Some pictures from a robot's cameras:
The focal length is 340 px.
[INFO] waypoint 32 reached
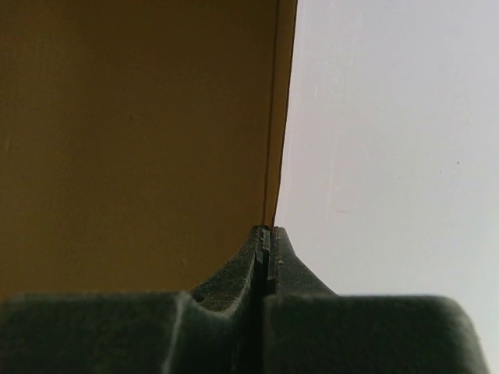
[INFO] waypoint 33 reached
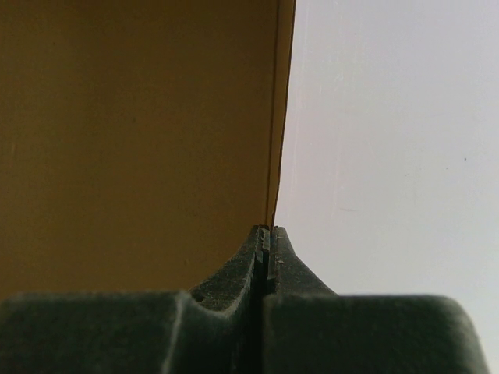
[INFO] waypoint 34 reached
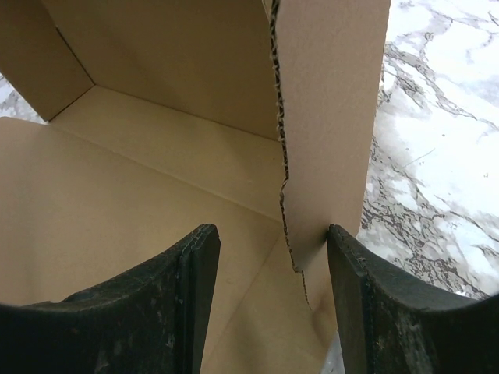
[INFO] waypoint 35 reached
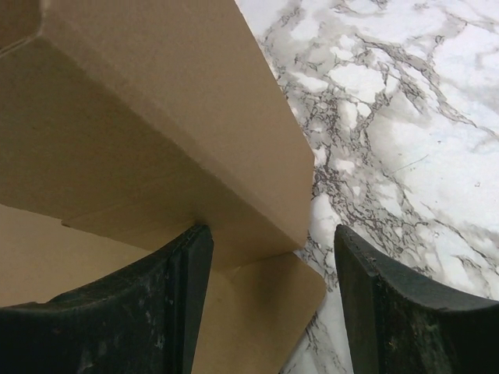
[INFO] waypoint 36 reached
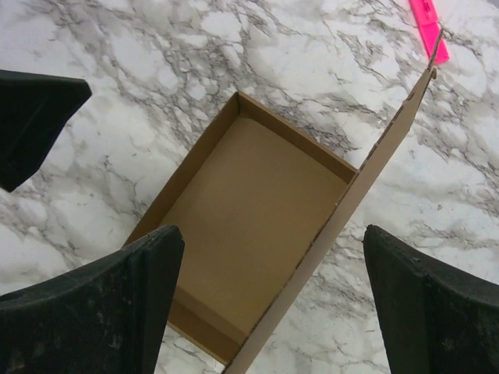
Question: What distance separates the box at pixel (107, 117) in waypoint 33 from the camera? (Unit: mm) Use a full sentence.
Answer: The box at pixel (107, 117) in waypoint 33 is at a depth of 216 millimetres.

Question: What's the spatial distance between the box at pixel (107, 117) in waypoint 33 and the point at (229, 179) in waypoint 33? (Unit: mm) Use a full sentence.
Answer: The point at (229, 179) in waypoint 33 lies at a distance from the box at pixel (107, 117) in waypoint 33 of about 85 millimetres.

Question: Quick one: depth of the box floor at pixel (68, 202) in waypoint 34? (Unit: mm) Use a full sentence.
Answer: The depth at the box floor at pixel (68, 202) in waypoint 34 is 274 millimetres.

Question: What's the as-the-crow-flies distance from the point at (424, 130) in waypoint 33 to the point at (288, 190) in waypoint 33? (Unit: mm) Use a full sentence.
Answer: Between the point at (424, 130) in waypoint 33 and the point at (288, 190) in waypoint 33, the distance is 218 millimetres.

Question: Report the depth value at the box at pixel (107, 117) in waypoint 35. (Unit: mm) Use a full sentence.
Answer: The distance between the lens and the box at pixel (107, 117) in waypoint 35 is 82 millimetres.

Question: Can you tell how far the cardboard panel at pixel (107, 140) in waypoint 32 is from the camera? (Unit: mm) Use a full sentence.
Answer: Relative to the camera, the cardboard panel at pixel (107, 140) in waypoint 32 sits at a depth of 212 millimetres.

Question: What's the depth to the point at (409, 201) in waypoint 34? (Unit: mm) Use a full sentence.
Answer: The camera's distance to the point at (409, 201) in waypoint 34 comes out to 219 millimetres.

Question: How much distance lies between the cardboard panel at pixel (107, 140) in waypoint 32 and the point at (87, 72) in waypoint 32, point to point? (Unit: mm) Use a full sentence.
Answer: From the cardboard panel at pixel (107, 140) in waypoint 32 to the point at (87, 72) in waypoint 32 it is 41 millimetres.

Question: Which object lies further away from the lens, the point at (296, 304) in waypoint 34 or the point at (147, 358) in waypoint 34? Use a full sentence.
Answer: Seen from the camera, of the point at (296, 304) in waypoint 34 and the point at (147, 358) in waypoint 34 the further one is the point at (296, 304) in waypoint 34.

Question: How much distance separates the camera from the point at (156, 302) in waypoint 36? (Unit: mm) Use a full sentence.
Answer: The camera's distance to the point at (156, 302) in waypoint 36 comes out to 120 millimetres.

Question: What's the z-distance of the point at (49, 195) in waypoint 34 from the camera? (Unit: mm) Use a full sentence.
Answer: Seen from the camera, the point at (49, 195) in waypoint 34 lies at a depth of 282 millimetres.

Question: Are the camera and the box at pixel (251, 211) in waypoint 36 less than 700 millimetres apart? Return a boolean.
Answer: true

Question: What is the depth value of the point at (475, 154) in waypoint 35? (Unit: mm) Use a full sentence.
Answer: The point at (475, 154) in waypoint 35 is at a depth of 227 millimetres.

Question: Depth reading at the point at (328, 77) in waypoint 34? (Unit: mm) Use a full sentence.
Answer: From where the picture was taken, the point at (328, 77) in waypoint 34 is about 96 millimetres away.

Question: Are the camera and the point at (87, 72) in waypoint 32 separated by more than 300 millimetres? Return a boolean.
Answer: false

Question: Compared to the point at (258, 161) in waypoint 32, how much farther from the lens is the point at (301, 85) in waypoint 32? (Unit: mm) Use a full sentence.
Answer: Measured from the camera, the point at (301, 85) in waypoint 32 sits behind the point at (258, 161) in waypoint 32 by 285 millimetres.

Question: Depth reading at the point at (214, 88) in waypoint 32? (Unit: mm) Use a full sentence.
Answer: The distance from the camera to the point at (214, 88) in waypoint 32 is 207 millimetres.

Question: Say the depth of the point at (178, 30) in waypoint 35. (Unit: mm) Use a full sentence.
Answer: Along the camera's viewing axis, the point at (178, 30) in waypoint 35 is 97 millimetres out.

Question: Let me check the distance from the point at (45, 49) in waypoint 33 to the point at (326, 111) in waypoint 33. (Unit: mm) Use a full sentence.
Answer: The distance of the point at (45, 49) in waypoint 33 from the point at (326, 111) in waypoint 33 is about 358 millimetres.

